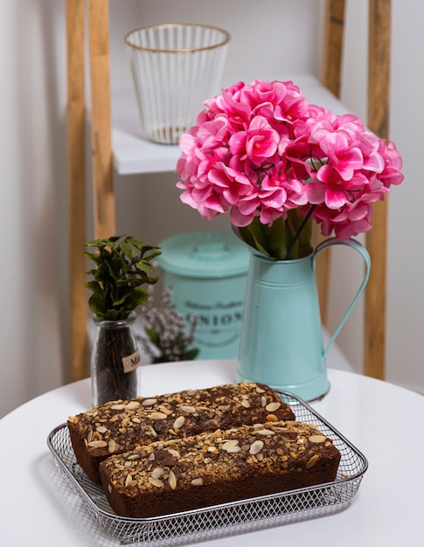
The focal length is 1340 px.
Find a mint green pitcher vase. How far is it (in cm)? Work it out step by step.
Location: (288, 323)
Edge pixels: (277, 388), (319, 245)
Size in pixels = sqrt((319 - 277)^2 + (388 - 245)^2) = 149 px
Actual size: about 16.7 cm
Distance from the camera = focal length * actual size / size in pixels = 1340 * 16.7 / 149 = 150.2 cm
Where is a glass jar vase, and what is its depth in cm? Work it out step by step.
Location: (114, 361)
Edge pixels: (112, 400), (118, 320)
Size in pixels = sqrt((118 - 112)^2 + (400 - 320)^2) = 80 px
Actual size: about 8.8 cm
Distance from the camera = focal length * actual size / size in pixels = 1340 * 8.8 / 80 = 147.4 cm
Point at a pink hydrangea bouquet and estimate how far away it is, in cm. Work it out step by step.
Location: (284, 167)
Edge pixels: (181, 146), (389, 190)
Size in pixels = sqrt((389 - 181)^2 + (190 - 146)^2) = 213 px
Actual size: about 22.5 cm
Distance from the camera = focal length * actual size / size in pixels = 1340 * 22.5 / 213 = 141.5 cm
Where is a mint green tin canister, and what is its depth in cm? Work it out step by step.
Location: (208, 287)
Edge pixels: (195, 231), (225, 358)
Size in pixels = sqrt((225 - 195)^2 + (358 - 231)^2) = 130 px
Actual size: about 19.9 cm
Distance from the camera = focal length * actual size / size in pixels = 1340 * 19.9 / 130 = 205.1 cm
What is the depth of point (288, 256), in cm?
148.9
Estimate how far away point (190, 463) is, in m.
1.273
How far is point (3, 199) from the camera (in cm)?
190.9
